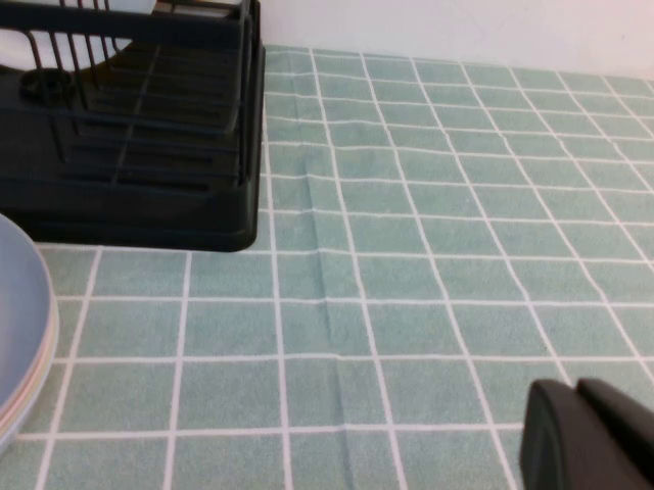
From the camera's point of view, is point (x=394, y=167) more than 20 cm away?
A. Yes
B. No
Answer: A
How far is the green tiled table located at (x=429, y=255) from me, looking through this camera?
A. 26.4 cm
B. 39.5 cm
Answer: B
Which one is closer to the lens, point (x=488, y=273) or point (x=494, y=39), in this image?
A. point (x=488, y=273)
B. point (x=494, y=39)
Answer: A
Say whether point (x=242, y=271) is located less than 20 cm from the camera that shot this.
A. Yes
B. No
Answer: B
